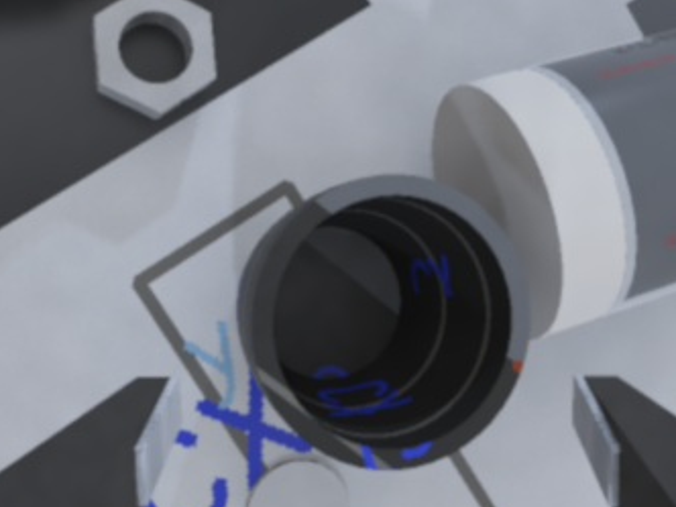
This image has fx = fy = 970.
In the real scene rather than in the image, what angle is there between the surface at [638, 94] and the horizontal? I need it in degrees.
36
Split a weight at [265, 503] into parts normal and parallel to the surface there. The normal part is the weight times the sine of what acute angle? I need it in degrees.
90
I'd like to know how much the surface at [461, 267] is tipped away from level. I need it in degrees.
84
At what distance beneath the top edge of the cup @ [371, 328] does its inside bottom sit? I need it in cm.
5.0
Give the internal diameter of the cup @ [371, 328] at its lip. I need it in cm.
4.9
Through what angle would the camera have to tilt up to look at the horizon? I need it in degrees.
74
